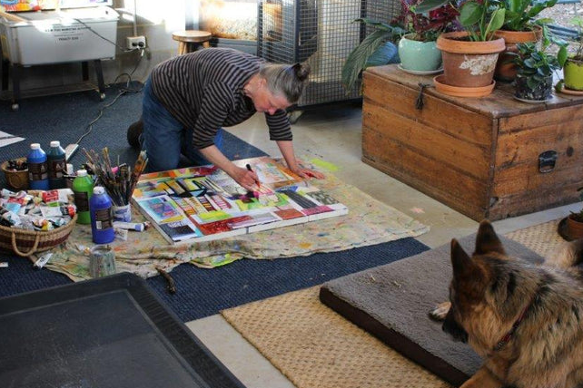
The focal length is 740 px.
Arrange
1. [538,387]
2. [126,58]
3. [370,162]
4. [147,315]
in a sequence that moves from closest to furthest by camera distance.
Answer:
[147,315], [538,387], [370,162], [126,58]

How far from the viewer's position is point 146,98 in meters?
3.45

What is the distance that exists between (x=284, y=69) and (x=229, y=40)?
212 cm

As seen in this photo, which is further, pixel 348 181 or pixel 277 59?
pixel 277 59

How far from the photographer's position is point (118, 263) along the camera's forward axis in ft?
8.97

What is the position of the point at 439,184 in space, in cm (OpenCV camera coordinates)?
(69, -4, 340)

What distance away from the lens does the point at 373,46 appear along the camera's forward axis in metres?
4.07

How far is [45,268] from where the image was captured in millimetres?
2715

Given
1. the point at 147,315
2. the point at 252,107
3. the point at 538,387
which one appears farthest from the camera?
the point at 252,107

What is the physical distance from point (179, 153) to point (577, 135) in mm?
1843

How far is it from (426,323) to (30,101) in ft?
11.5

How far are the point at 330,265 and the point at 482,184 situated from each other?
82 centimetres

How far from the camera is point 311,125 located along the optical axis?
4495 mm

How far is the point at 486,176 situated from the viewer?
312 centimetres

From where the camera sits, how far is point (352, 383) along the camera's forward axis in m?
2.14

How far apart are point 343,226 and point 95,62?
2524 millimetres

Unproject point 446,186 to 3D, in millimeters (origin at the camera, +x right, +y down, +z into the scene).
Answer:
(712, -36, 3365)

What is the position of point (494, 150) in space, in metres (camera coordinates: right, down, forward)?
(0.85, -0.18, 3.06)

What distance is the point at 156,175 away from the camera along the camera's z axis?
341 cm

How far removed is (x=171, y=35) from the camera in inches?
212

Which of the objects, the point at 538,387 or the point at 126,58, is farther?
the point at 126,58

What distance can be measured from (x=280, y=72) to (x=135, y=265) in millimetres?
932
